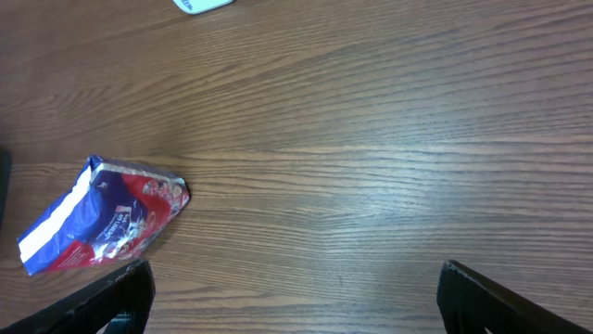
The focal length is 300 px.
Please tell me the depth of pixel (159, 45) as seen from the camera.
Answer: approximately 0.456 meters
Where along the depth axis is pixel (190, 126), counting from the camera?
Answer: approximately 0.410 meters
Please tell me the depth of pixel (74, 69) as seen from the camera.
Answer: approximately 0.519 meters
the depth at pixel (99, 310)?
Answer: approximately 0.070 meters
